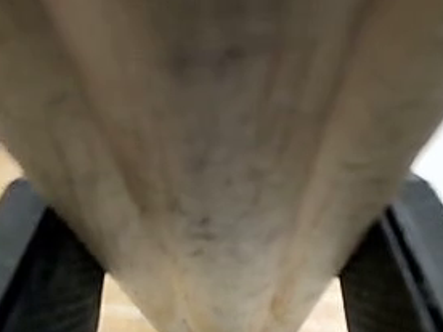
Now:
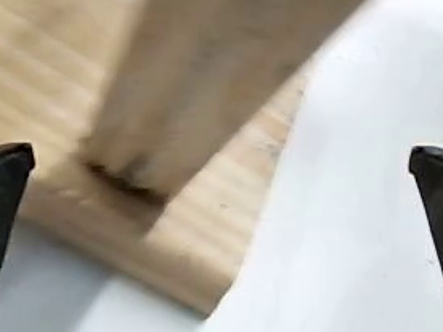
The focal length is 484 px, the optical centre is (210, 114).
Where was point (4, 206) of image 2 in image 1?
on the gripper
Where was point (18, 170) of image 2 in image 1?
on the gripper
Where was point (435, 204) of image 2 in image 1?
on the gripper
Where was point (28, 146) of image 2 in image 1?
on the gripper
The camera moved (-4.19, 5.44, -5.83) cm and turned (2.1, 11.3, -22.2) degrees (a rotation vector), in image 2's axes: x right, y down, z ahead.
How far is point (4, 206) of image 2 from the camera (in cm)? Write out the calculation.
Match in image 1: it moves with the camera, so can't triangulate
Estimated depth ≈ 8.8 cm
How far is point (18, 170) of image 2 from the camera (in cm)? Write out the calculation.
Match in image 1: it moves with the camera, so can't triangulate
Estimated depth ≈ 9.4 cm
